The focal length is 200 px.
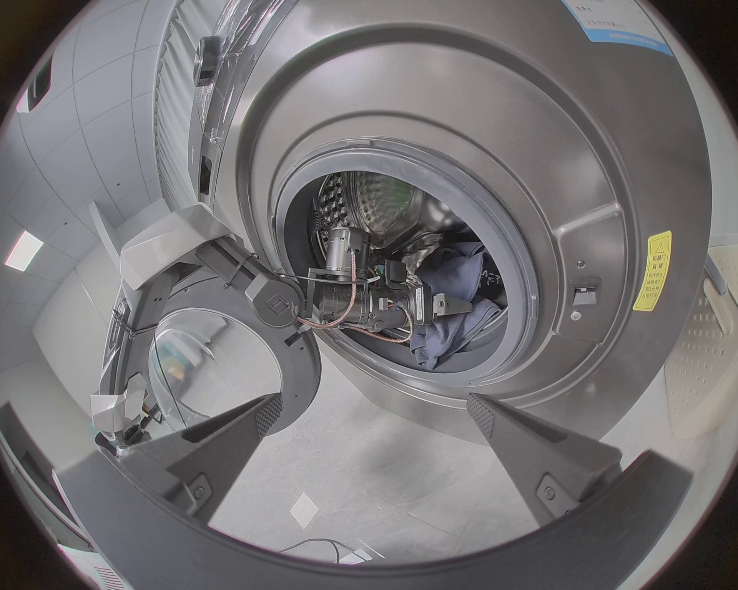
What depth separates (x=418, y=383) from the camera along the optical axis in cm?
31.7

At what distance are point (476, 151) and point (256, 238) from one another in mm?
320

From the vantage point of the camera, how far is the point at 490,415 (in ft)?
0.233

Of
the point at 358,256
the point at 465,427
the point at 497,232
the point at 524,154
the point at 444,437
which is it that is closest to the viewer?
the point at 524,154

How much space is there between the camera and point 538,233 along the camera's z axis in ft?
0.305

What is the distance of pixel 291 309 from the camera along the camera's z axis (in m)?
0.211

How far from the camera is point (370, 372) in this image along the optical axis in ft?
1.327

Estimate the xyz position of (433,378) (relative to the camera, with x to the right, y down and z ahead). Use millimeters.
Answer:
(96, 126, 280)

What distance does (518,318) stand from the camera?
13.1 centimetres

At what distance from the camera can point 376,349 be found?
351 mm

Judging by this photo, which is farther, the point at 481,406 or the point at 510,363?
the point at 510,363

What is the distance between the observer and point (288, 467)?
55.8 centimetres

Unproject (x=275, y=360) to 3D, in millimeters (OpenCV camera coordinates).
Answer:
(-181, 126, 353)

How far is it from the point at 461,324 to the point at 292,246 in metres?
0.260

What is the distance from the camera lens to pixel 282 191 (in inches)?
7.23

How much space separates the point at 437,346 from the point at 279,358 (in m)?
0.286

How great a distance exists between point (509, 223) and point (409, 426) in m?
0.602

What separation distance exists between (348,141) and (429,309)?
19.6cm

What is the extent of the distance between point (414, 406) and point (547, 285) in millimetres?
401

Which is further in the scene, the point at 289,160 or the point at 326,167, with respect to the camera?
the point at 289,160

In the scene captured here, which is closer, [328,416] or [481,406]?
[481,406]

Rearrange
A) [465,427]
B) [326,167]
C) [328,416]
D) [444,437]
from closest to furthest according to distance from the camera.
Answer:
[326,167]
[465,427]
[444,437]
[328,416]

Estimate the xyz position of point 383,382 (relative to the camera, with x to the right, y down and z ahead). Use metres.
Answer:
(0.029, 0.185, 0.398)
